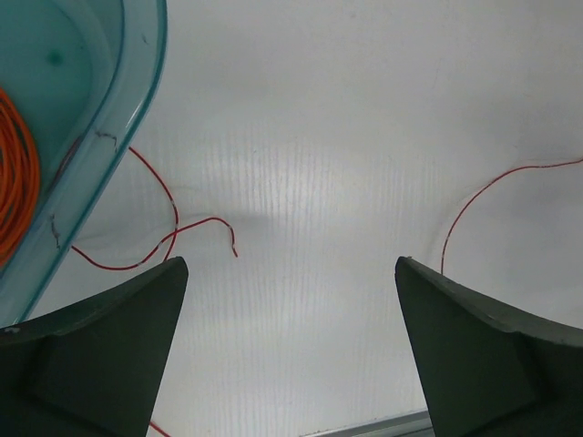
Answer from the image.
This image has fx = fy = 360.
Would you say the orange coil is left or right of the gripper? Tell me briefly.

Left, no doubt.

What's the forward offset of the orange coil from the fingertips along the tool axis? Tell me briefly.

Approximately 6.9 cm.

